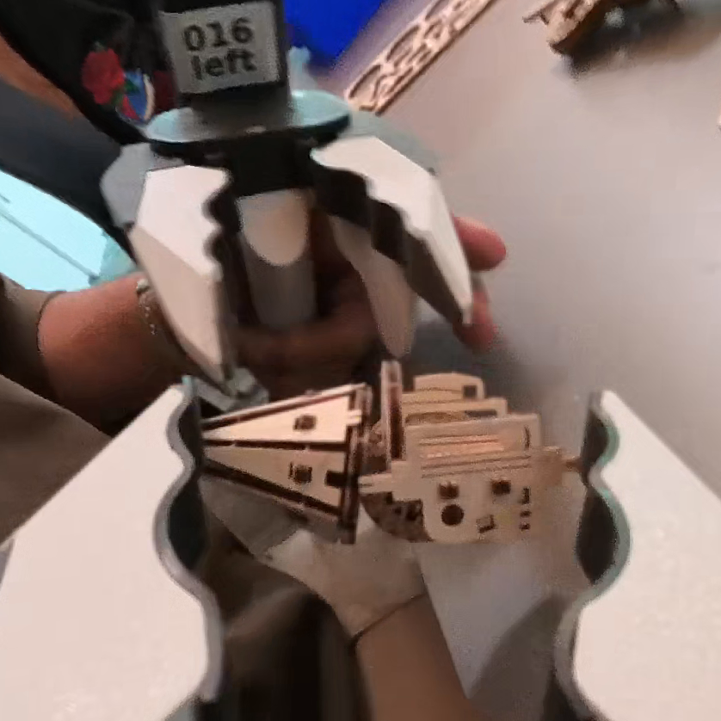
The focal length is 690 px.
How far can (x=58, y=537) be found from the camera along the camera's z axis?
0.298 feet

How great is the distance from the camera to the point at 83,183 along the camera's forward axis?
130.1cm

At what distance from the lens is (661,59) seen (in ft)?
0.911

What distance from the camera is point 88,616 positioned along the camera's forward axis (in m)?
0.078

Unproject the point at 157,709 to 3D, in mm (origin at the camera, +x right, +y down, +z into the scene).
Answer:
(-20, 35, 66)

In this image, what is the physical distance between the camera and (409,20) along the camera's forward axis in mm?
562

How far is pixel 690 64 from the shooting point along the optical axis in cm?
26.2

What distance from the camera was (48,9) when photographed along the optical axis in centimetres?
108.6

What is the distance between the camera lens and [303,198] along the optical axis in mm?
261

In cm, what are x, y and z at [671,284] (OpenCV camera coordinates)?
(9.2, -2.1, 20.3)

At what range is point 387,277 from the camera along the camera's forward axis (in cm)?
22.2

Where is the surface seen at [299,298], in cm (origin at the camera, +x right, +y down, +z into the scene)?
(-2.2, -2.2, 27.1)
